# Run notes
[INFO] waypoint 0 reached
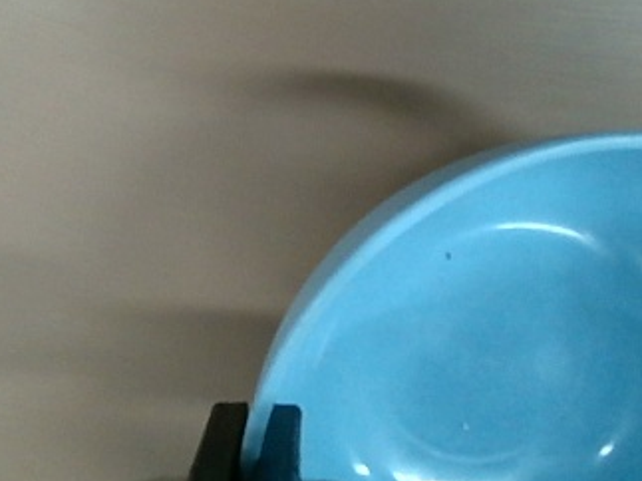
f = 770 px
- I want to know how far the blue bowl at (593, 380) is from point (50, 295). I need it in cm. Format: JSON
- {"result_cm": 13.8}
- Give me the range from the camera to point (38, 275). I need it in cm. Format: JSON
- {"result_cm": 19.4}
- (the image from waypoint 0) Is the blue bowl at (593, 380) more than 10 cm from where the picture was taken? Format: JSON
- {"result": true}
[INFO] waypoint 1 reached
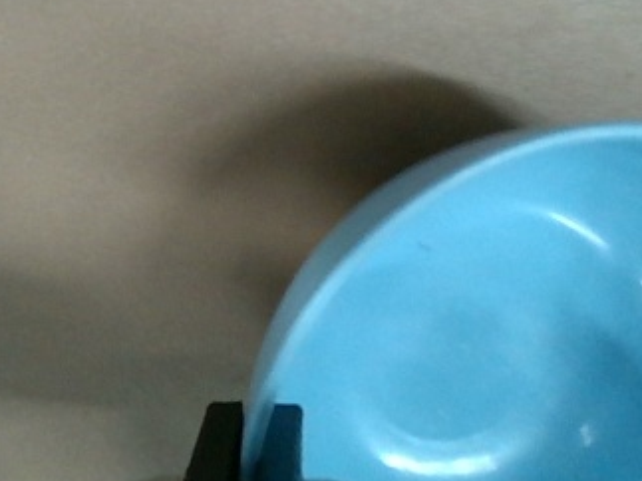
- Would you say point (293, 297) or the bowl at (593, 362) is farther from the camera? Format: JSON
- {"result": "bowl at (593, 362)"}
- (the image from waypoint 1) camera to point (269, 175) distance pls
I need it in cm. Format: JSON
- {"result_cm": 17.3}
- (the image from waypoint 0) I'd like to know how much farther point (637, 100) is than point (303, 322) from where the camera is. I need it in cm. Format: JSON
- {"result_cm": 5.0}
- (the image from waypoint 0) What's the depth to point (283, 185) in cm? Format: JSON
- {"result_cm": 19.4}
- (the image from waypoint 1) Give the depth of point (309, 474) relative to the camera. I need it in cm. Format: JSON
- {"result_cm": 18.1}
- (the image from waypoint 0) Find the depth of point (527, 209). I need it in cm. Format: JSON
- {"result_cm": 18.0}
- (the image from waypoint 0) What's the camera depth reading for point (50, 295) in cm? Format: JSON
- {"result_cm": 19.6}
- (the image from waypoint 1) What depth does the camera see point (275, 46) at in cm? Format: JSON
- {"result_cm": 16.2}
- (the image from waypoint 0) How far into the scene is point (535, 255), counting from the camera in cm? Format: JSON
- {"result_cm": 18.6}
